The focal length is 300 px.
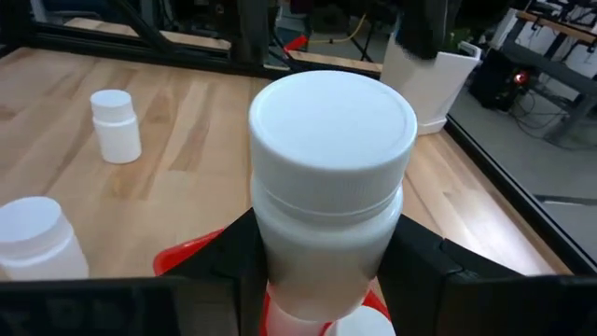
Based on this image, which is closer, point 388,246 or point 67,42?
point 388,246

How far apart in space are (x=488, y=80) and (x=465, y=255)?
12.012ft

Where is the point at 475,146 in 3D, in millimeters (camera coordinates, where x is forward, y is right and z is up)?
(480, 284, 32)

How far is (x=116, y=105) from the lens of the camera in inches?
11.51

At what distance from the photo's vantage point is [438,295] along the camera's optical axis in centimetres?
6.3

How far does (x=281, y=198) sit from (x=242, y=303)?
0.079 feet

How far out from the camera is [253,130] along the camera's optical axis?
59mm

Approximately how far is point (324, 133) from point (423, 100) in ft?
1.515

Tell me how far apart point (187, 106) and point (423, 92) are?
1.153 ft

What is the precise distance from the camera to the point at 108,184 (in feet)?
0.993

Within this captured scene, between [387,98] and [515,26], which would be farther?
[515,26]

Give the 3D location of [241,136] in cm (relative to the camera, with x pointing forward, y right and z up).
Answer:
(41.1, -7.5, 4.0)

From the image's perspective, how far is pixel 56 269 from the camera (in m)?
0.194

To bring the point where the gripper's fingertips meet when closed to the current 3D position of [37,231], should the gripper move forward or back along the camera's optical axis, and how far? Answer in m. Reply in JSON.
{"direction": "forward", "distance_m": 0.067}

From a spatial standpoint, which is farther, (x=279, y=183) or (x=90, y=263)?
(x=90, y=263)

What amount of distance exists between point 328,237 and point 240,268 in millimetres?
19

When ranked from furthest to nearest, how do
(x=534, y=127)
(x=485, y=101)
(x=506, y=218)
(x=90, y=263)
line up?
(x=485, y=101)
(x=534, y=127)
(x=506, y=218)
(x=90, y=263)

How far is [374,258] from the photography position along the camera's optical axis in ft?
0.246

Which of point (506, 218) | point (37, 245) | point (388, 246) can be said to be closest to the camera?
point (388, 246)

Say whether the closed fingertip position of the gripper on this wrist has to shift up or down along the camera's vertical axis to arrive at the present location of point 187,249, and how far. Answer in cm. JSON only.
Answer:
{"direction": "down", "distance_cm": 3.7}

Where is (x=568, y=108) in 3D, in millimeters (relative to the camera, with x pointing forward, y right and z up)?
(2738, 2476, 523)

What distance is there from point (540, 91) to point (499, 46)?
60.0cm

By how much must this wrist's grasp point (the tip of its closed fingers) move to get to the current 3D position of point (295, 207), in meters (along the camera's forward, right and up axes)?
(-0.049, -0.011, 0.010)

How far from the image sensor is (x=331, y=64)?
0.635 metres

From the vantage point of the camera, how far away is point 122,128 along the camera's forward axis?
12.00 inches

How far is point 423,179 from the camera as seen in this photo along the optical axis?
0.412 meters

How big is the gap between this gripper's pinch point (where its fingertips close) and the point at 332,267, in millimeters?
40
